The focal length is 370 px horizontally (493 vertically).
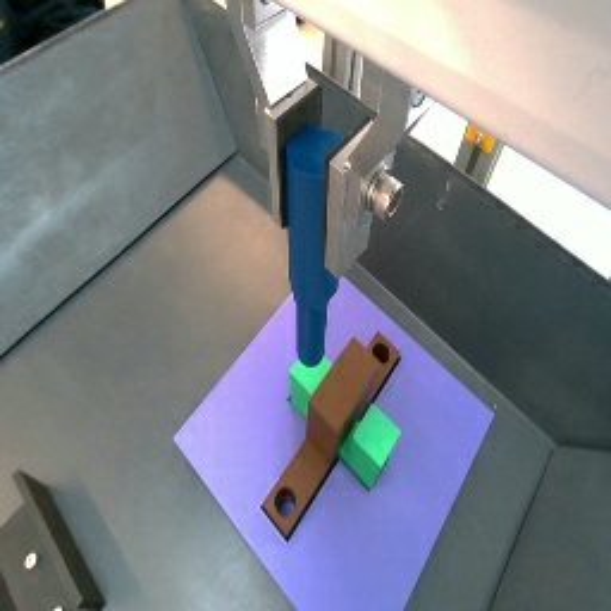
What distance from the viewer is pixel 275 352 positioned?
0.406 metres

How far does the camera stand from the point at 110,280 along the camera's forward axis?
1.664 ft

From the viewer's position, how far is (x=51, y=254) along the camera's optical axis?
47.8 cm

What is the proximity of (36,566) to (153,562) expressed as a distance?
0.111 metres

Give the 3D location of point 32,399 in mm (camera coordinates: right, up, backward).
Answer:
(-315, -84, -436)

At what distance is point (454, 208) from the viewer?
16.17 inches

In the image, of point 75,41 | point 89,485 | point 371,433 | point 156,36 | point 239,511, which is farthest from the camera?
point 156,36

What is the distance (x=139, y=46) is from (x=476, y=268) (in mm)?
507

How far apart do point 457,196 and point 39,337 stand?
52.1 centimetres

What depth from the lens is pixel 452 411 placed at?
379 mm

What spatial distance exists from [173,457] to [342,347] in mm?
208

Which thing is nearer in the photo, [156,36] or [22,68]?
[22,68]

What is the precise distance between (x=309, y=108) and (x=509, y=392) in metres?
0.410

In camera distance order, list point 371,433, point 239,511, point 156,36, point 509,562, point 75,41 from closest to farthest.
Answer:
1. point 371,433
2. point 239,511
3. point 509,562
4. point 75,41
5. point 156,36

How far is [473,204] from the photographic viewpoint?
15.56 inches

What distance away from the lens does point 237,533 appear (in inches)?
15.00

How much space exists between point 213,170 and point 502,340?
17.73 inches

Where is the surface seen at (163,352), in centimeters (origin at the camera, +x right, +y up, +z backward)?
(-16.9, -4.4, -46.4)

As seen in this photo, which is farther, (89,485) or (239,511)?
(89,485)

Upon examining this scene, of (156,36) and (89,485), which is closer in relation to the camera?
(89,485)

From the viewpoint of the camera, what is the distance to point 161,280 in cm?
50.8

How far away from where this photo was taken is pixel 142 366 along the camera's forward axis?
45.5cm

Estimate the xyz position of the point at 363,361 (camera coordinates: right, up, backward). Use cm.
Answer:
(5.5, -3.6, -31.5)
